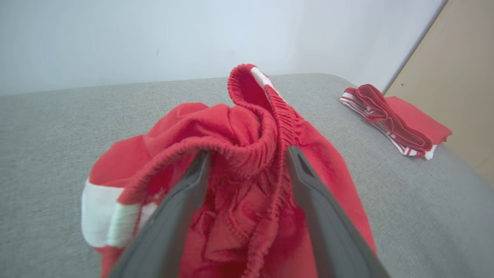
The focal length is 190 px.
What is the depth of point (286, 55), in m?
0.595
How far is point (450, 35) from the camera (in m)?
0.807
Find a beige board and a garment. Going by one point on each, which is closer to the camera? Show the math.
Beige board: pixel (443, 82), depth ≈ 88.2 cm
Garment: pixel (415, 133), depth ≈ 28.1 cm
Comparison: 28.1 < 88.2
Closer to the camera: garment
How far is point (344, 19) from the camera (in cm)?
62.1
